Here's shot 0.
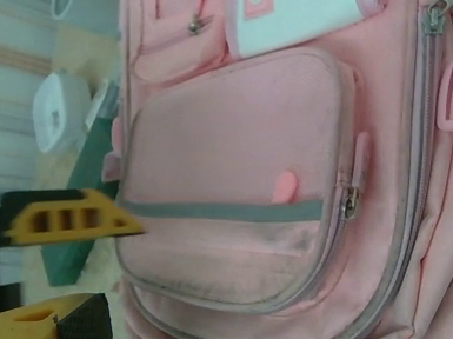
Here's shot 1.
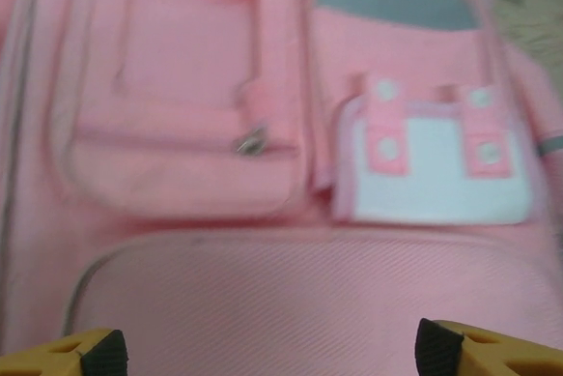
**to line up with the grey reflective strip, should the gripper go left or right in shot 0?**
right

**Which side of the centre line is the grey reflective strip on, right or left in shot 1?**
right

